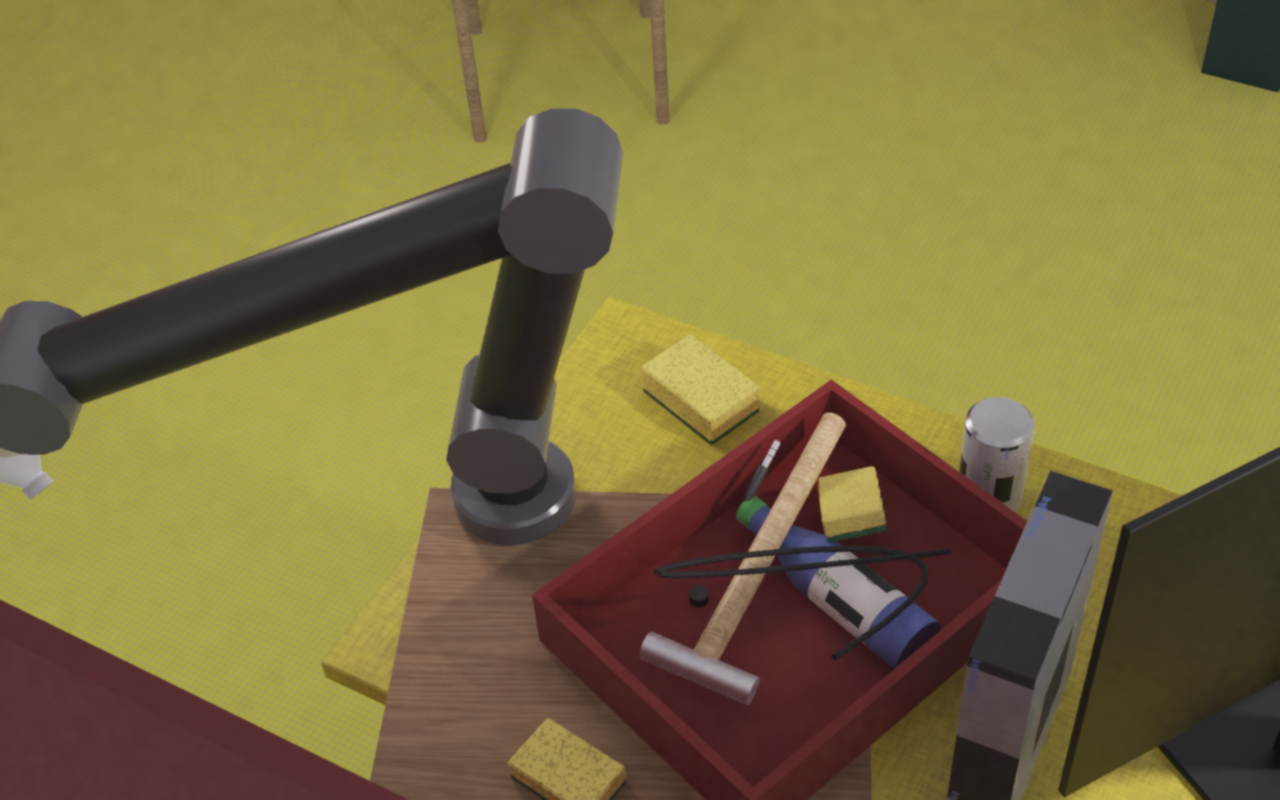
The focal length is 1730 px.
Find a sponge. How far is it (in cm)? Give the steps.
Location: (851, 504)
Edges: (821, 510), (880, 498)
Apparent size = sqrt((880 - 821)^2 + (510 - 498)^2) = 60 px
Actual size ≈ 5.8 cm
Distance from the camera = focal length * actual size / apparent size = 1730 * 5.8 / 60 = 167.2 cm
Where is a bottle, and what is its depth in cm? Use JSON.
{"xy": [849, 592], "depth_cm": 162.5}
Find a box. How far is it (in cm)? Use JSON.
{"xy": [1028, 643], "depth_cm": 132.4}
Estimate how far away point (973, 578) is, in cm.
169.7
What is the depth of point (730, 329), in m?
3.151
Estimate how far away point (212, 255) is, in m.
3.365
